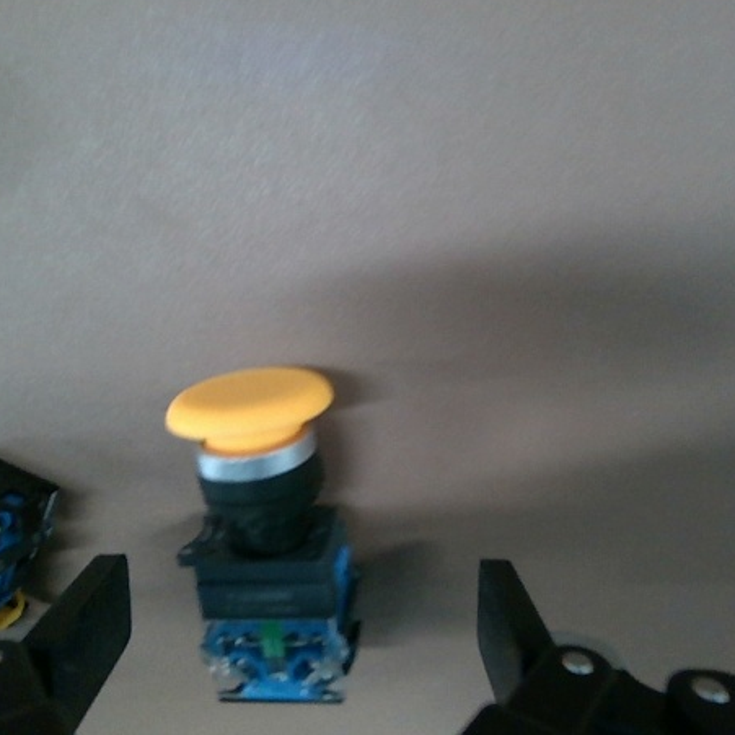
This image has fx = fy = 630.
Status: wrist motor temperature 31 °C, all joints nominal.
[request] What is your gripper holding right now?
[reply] Nothing; it's empty.
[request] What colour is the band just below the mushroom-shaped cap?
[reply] The band is silver.
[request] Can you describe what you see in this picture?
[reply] A push button with a yellow mushroom-shaped cap and a black and blue body is on a plain greyish surface between two black gripper fingers, with part of another black and blue object at the left edge.
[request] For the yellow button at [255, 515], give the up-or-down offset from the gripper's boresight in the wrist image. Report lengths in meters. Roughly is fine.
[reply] up by 0.02
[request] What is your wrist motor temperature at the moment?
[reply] My wrist motor temperature is 31 °C.
